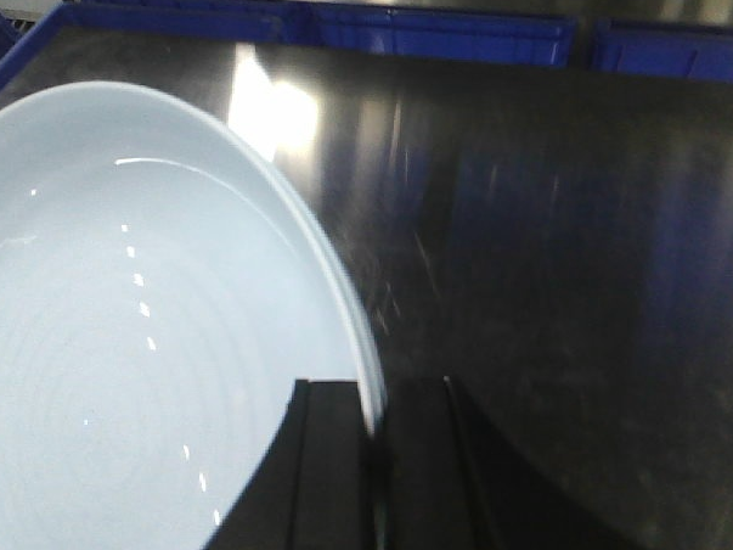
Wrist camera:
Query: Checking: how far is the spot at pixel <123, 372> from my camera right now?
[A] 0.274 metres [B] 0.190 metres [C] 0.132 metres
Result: B
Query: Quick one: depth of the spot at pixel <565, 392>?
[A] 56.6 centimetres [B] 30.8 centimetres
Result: B
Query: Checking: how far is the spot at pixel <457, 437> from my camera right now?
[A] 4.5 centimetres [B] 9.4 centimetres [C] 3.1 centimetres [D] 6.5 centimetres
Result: B
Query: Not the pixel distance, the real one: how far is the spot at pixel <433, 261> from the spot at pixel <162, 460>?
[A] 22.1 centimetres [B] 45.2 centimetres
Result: A
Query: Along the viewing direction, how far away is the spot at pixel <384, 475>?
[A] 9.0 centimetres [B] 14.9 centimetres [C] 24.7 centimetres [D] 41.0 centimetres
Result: A
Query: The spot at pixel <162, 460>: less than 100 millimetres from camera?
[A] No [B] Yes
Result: A
